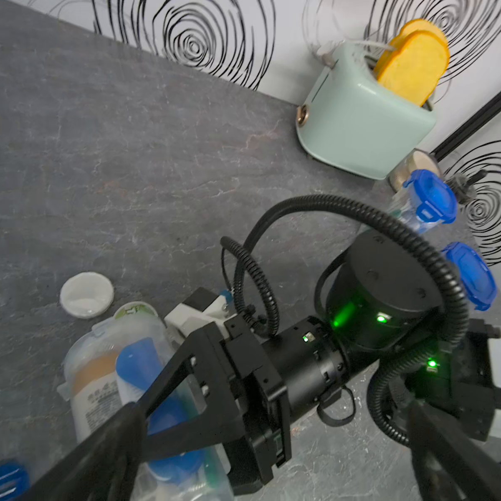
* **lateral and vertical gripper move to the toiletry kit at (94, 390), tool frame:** 121 millimetres to the left and 75 millimetres down
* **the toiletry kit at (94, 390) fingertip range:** 158 millimetres
